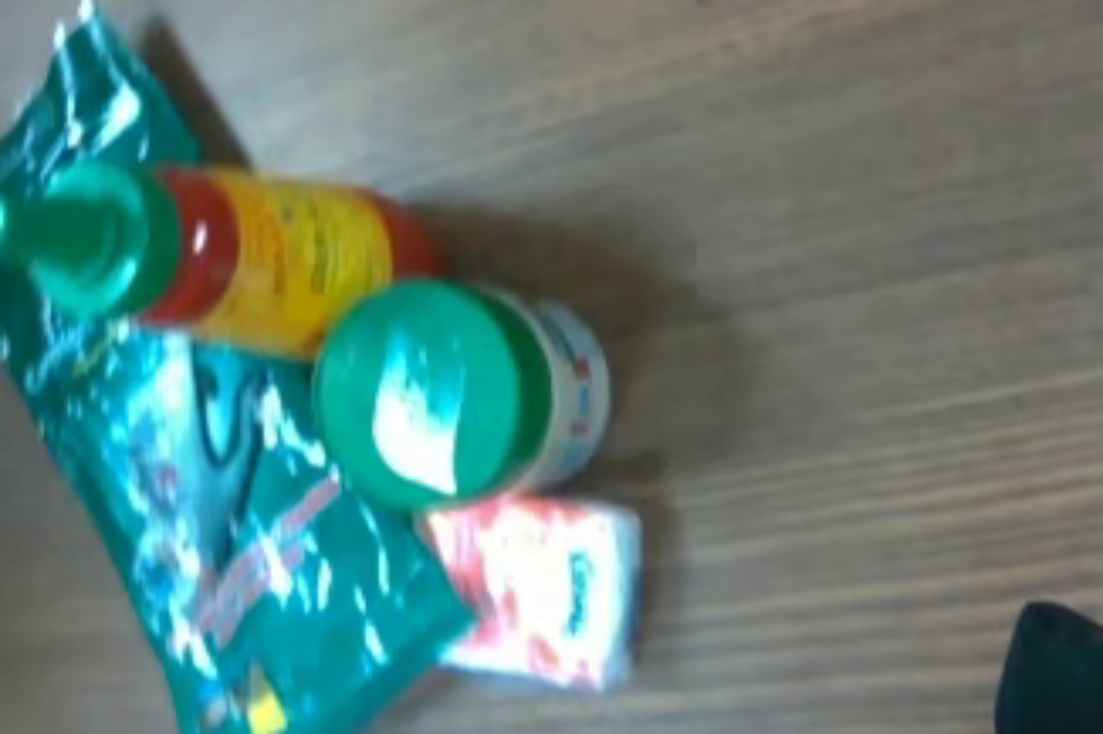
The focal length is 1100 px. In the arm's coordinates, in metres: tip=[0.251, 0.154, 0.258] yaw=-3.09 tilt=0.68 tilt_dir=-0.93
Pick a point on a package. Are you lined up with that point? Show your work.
Package: at (536, 553)
Going straight down, the gripper lands at: (833, 465)
Offset right in the picture: about -0.089 m
Offset up in the picture: about -0.029 m
Picture right, in the arm's axes = (cos(yaw), sin(yaw)) = (cos(-3.09), sin(-3.09)) = (-0.999, -0.052)
Picture up, in the arm's axes = (-sin(yaw), cos(yaw)) = (0.052, -0.999)
Move = offset right * picture right + offset up * picture up = -0.089 * (-0.999, -0.052) + (-0.029) * (0.052, -0.999) = (0.087, 0.034) m
Goal = tip + move = (0.251, 0.154) + (0.087, 0.034) = (0.338, 0.188) m
Length of the move = sqrt(0.087^2 + 0.034^2) = 0.093 m
Lined up (within 0.02 m)? 0.093 >= 0.02, so no
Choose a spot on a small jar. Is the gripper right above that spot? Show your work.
Small jar: at (461, 373)
Going straight down, the gripper lands at: (833, 465)
Offset right in the picture: about -0.088 m
Offset up in the picture: about 0.027 m
Picture right, in the arm's axes = (cos(yaw), sin(yaw)) = (cos(-3.09), sin(-3.09)) = (-0.999, -0.052)
Picture up, in the arm's axes = (-sin(yaw), cos(yaw)) = (0.052, -0.999)
Move = offset right * picture right + offset up * picture up = -0.088 * (-0.999, -0.052) + 0.027 * (0.052, -0.999) = (0.089, -0.022) m
Goal = tip + move = (0.251, 0.154) + (0.089, -0.022) = (0.340, 0.132) m
Length of the move = sqrt(0.089^2 + (-0.022)^2) = 0.092 m
Lined up (within 0.02 m)? 0.092 >= 0.02, so no
